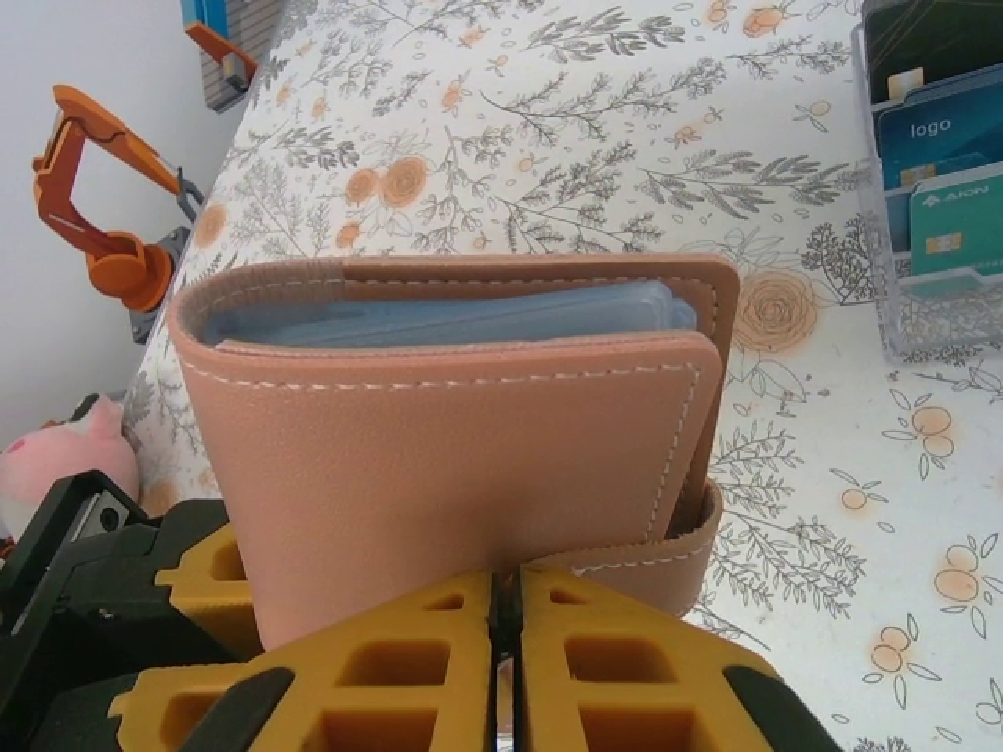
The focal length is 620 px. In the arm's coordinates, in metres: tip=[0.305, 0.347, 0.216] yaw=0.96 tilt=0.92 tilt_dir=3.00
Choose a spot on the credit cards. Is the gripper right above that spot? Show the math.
Credit cards: pixel (959, 224)
Where the gripper would land: (750, 587)
Gap right in the picture ~ 0.095 m
Gap up in the picture ~ 0.123 m
Picture right, in the arm's axes = (cos(yaw), sin(yaw)) = (cos(0.96), sin(0.96)) = (0.574, 0.819)
Picture up, in the arm's axes = (-sin(yaw), cos(yaw)) = (-0.819, 0.574)
Move = gap right * picture right + gap up * picture up = 0.095 * (0.574, 0.819) + 0.123 * (-0.819, 0.574) = (-0.046, 0.148) m
Target = tip + move = (0.305, 0.347) + (-0.046, 0.148) = (0.259, 0.495) m
Length of the move = sqrt((-0.046)**2 + 0.148**2) = 0.155 m
Lined up (within 0.02 m)? 0.155 >= 0.02, so no
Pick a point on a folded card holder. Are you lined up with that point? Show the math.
Folded card holder: pixel (455, 439)
Where the gripper would land: (750, 587)
Gap right in the picture ~ 0.008 m (measured in the arm's xy plane; from this camera angle, the point appears left of the landing spot)
Gap up in the picture ~ 0.019 m
Picture right, in the arm's axes = (cos(yaw), sin(yaw)) = (cos(0.96), sin(0.96)) = (0.574, 0.819)
Picture up, in the arm's axes = (-sin(yaw), cos(yaw)) = (-0.819, 0.574)
Move = gap right * picture right + gap up * picture up = 0.008 * (0.574, 0.819) + 0.019 * (-0.819, 0.574) = (-0.011, 0.017) m
Target = tip + move = (0.305, 0.347) + (-0.011, 0.017) = (0.294, 0.364) m
Length of the move = sqrt((-0.011)**2 + 0.017**2) = 0.02025 m
Lined up (within 0.02 m)? 0.02025 >= 0.02, so no
